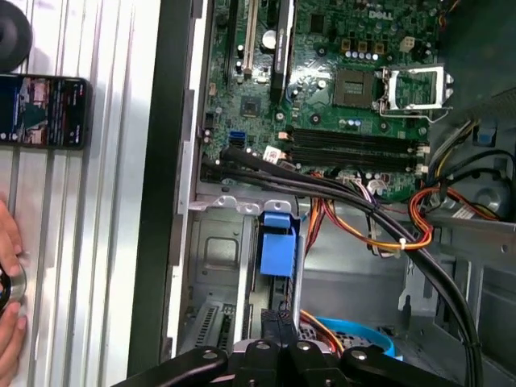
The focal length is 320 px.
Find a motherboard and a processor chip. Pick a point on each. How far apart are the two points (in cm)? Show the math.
Motherboard: at (321, 85), depth ~ 34.4 cm
Processor chip: at (353, 85), depth ~ 34.6 cm
Gap in the image plane ~ 3.6 cm
Depth gap = 34.6 - 34.4 = 0.2 cm
Distance = sqrt(gap in the image plane**2 + depth gap**2) = sqrt(3.6**2 + 0.2**2) = 3.6 cm
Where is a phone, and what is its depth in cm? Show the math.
Position in the image: (43, 108)
Edge pixels: (41, 148), (46, 76)
Span in the image = sqrt((46 - 41)**2 + (148 - 76)**2) = 72 px
Actual span ~ 7.9 cm
Depth = focal length * actual span / span in the image = 320 * 7.9 / 72 = 35.1 cm
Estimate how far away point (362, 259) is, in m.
0.364
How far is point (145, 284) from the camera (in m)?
0.188
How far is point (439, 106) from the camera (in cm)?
32.3
